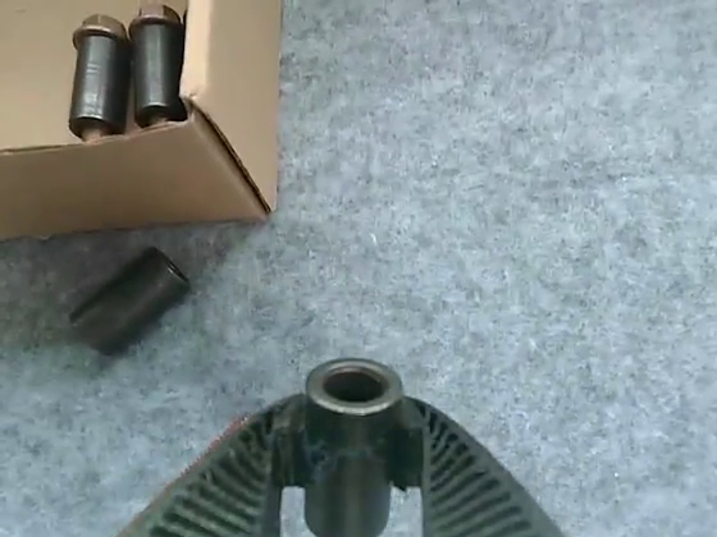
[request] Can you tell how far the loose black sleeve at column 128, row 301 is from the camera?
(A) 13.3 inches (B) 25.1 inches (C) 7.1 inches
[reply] C
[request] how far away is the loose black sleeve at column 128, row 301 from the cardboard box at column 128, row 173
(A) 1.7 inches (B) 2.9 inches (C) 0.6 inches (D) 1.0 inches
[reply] A
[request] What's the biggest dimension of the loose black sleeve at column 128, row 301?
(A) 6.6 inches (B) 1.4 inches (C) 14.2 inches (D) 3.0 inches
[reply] B
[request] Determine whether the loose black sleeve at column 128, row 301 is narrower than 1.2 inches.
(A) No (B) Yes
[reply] B
